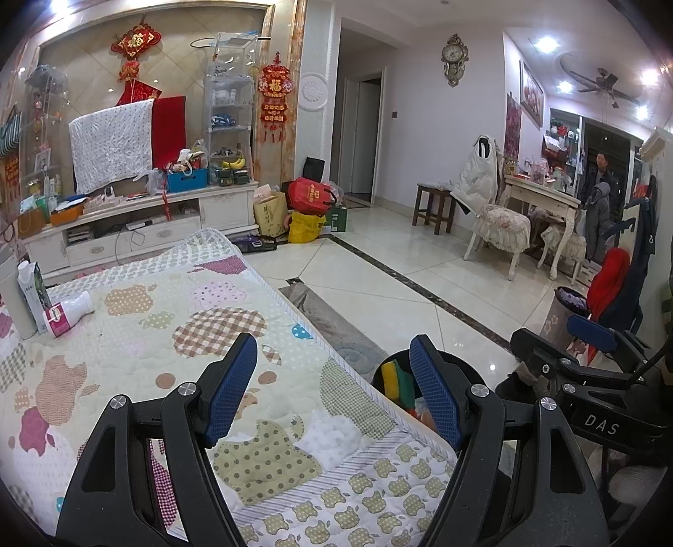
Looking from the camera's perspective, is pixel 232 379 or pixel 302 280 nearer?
pixel 232 379

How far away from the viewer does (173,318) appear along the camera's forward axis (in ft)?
1.119

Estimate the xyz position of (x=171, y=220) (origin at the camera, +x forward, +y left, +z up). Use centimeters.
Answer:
(151.4, 111.5, 37.6)

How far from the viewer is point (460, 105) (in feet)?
6.892

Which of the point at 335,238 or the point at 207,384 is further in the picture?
the point at 335,238

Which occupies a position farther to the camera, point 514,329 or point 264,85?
point 264,85

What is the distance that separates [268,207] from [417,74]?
8.364 ft

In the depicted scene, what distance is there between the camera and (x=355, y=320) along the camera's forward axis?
1.206m

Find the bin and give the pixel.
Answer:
[467, 370]

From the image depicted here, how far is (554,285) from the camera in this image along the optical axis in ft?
5.610

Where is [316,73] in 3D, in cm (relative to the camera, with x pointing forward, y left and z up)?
(188.7, 15.5, 189.4)

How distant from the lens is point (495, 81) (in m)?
1.652

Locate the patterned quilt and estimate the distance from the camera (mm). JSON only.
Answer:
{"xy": [168, 336], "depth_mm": 304}

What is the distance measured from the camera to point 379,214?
312.3 cm

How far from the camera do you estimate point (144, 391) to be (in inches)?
8.52

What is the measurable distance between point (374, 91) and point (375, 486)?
179.23 inches

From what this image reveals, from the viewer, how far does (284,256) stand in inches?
71.16

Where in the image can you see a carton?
[34, 290]

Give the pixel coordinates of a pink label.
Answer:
(59,319)

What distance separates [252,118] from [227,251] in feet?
5.639

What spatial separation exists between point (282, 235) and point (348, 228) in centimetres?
70.2
